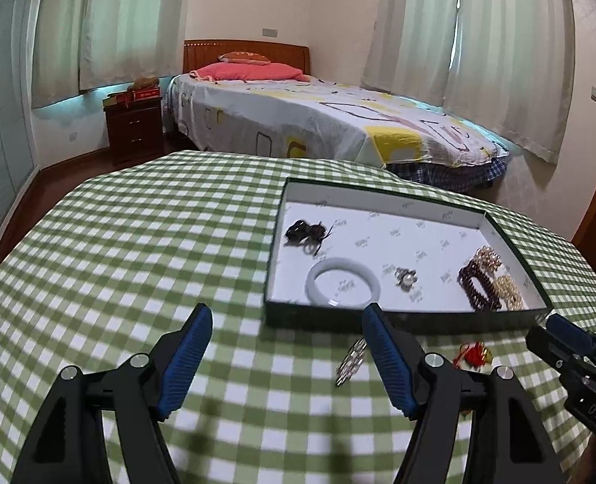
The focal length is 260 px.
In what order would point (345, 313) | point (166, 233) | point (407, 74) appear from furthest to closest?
1. point (407, 74)
2. point (166, 233)
3. point (345, 313)

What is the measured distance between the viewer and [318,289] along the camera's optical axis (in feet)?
0.734

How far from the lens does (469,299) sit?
235mm

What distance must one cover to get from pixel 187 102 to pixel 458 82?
5.833 feet

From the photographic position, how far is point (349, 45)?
6.309ft

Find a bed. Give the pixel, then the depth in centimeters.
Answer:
(310, 123), 62.9 centimeters

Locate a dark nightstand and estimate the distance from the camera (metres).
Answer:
[134, 130], 1.543 metres

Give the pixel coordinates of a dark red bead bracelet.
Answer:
[479,281]

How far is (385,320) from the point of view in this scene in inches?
3.87

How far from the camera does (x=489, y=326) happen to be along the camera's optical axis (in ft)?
0.634

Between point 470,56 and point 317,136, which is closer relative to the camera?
point 317,136

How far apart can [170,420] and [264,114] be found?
0.838 metres

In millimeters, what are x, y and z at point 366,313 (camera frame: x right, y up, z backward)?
(30, -31, -109)

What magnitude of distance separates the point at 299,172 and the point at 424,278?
26.9 centimetres

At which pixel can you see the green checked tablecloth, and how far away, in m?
(138, 264), 0.229 m

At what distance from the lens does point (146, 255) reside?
0.241 meters

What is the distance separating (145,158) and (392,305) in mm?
2046

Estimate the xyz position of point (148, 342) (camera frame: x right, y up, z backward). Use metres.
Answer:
(-0.113, -0.077, -0.167)

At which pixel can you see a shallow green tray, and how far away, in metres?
[408, 320], 0.183 metres

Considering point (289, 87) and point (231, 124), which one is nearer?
point (231, 124)

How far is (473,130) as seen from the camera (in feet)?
4.078

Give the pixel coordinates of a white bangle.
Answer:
[342,281]

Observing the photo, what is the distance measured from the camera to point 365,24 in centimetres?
167.9
